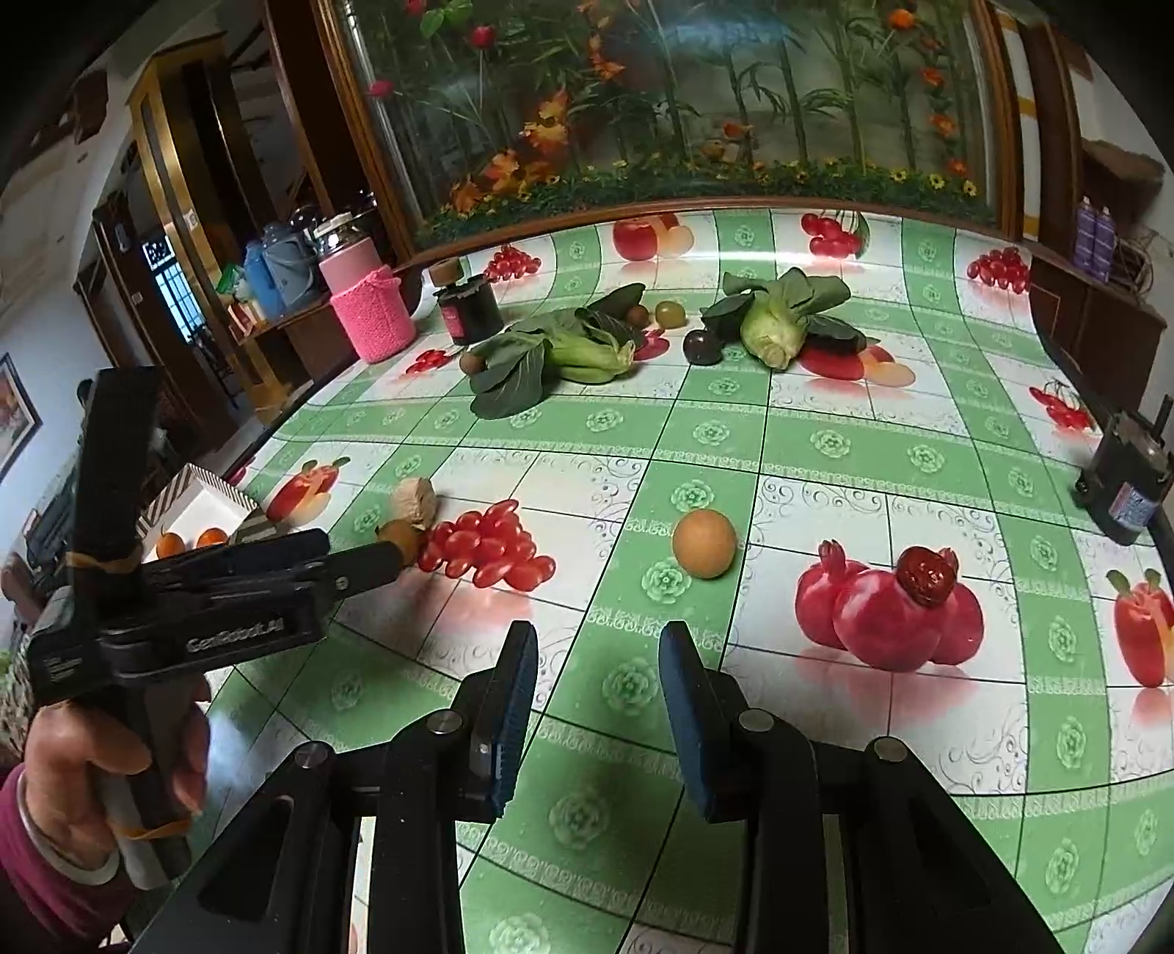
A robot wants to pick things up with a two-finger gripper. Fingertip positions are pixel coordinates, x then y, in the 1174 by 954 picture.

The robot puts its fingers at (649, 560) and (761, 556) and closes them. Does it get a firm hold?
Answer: Yes

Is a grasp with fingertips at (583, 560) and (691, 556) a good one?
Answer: No

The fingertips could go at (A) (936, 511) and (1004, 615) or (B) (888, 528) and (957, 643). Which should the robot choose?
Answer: B

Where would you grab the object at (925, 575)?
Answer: [[885, 606], [954, 563]]

